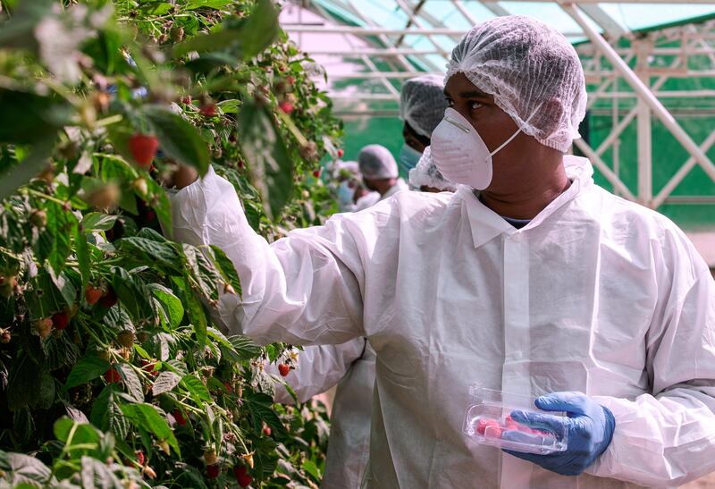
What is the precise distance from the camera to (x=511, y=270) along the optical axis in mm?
2014

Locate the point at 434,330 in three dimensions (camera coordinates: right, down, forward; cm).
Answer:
(16, 18, 197)

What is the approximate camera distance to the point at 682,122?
1434 centimetres

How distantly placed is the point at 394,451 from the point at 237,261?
60 cm

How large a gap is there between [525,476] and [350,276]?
543mm

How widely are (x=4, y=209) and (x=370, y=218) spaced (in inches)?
45.9

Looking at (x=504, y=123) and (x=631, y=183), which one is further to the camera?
(x=631, y=183)

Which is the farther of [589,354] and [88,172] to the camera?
[589,354]

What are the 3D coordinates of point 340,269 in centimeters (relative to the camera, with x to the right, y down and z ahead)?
(-4, 5, 202)

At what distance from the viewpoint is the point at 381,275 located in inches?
80.7

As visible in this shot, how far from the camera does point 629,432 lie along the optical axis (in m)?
1.86

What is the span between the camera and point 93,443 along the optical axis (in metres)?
0.97

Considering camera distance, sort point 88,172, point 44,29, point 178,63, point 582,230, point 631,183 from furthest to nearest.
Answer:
point 631,183 > point 582,230 > point 178,63 > point 88,172 > point 44,29

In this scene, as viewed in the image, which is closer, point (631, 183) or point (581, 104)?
point (581, 104)

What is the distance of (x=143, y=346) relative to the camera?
1500 mm

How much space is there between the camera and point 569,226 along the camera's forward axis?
81.1 inches

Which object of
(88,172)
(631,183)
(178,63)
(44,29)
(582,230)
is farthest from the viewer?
(631,183)

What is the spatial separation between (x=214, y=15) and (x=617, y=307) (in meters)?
1.05

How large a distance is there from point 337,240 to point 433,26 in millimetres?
8746

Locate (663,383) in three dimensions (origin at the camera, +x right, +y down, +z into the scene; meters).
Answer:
(0.62, 0.28, 1.96)

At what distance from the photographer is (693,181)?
1415 cm

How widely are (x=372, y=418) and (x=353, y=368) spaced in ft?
2.08

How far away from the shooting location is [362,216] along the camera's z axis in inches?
82.9
